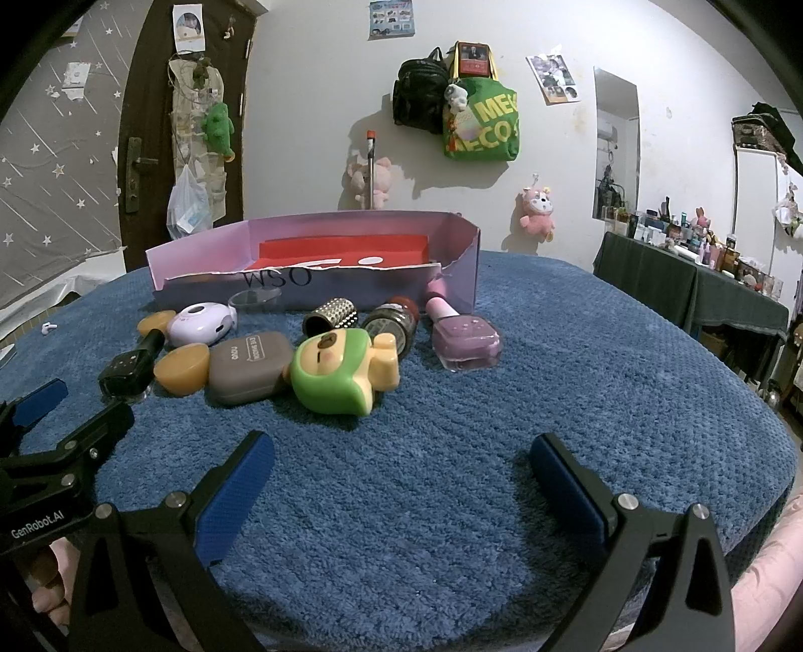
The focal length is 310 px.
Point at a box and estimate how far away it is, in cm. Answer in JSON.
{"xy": [436, 248], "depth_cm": 41.3}
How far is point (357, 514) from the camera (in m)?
0.089
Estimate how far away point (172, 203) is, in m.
0.761
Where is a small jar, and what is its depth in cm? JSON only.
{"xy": [397, 318], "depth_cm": 16.8}
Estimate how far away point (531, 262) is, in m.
0.460
